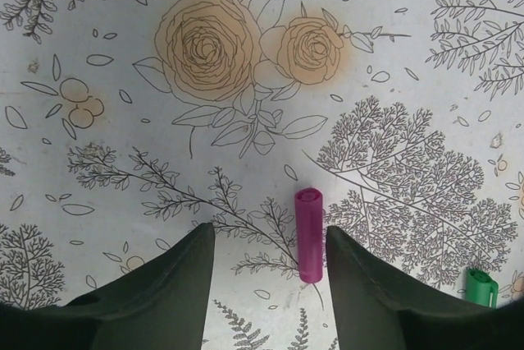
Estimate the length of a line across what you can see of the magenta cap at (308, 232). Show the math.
Physical size ≈ 4.6 cm
Edge pixels: (308, 188), (308, 283)
Size in the image = 283 - 188 = 95 px
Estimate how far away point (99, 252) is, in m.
0.14
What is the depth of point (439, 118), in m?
0.16
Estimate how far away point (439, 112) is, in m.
0.16
